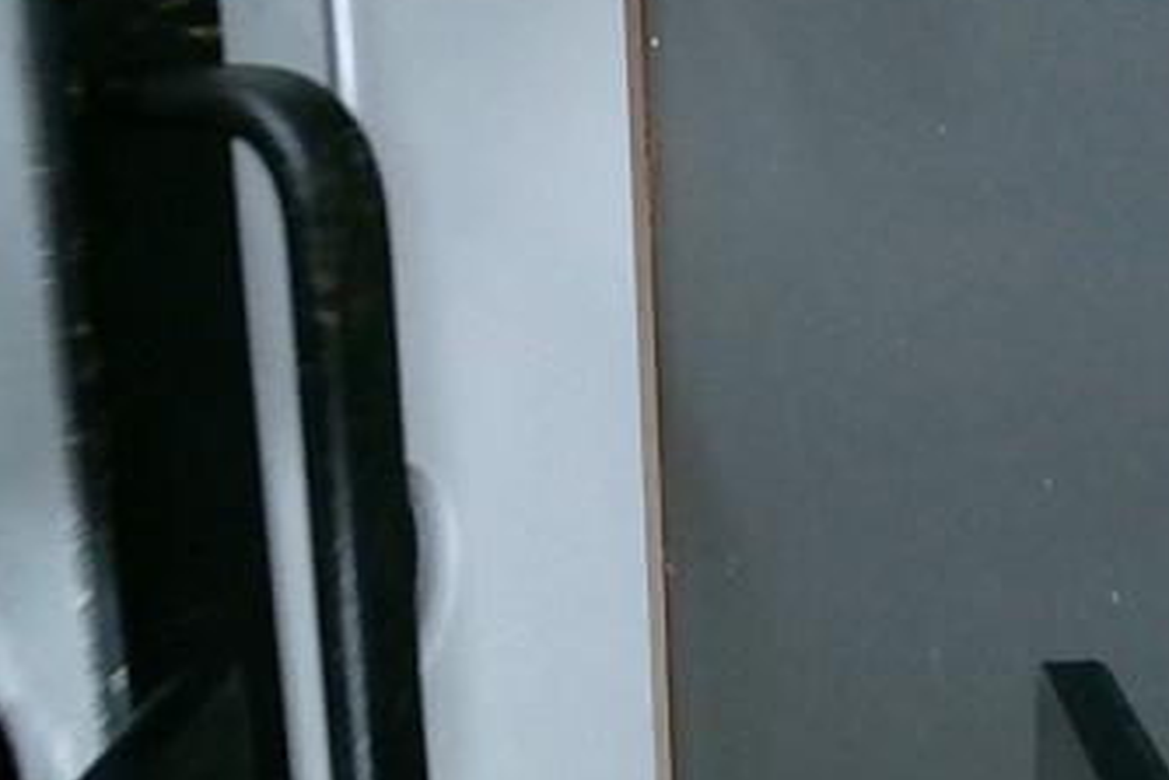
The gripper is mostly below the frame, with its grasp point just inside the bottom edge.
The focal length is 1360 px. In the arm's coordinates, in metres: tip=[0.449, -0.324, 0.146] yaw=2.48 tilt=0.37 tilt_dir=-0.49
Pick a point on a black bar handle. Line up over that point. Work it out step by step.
Black bar handle: pixel (330, 543)
Going straight down, the gripper lands at: (931, 413)
Gap right in the image ≈ -0.037 m
Gap up in the image ≈ 0.026 m (as if seen from straight overhead; perspective puts the point's pixel below the landing spot)
Image right, in the arm's axes = (cos(yaw), sin(yaw)) = (cos(2.48), sin(2.48)) = (-0.789, 0.614)
Image up, in the arm's axes = (-sin(yaw), cos(yaw)) = (-0.614, -0.789)
Move = gap right * image right + gap up * image up = -0.037 * (-0.789, 0.614) + 0.026 * (-0.614, -0.789) = (0.013, -0.043) m
New position = tip + move = (0.449, -0.324) + (0.013, -0.043) = (0.462, -0.367) m
Distance to move = sqrt(0.013^2 + (-0.043)^2) = 0.045 m
Already lined up (within 0.02 m)? 0.045 >= 0.02, so no
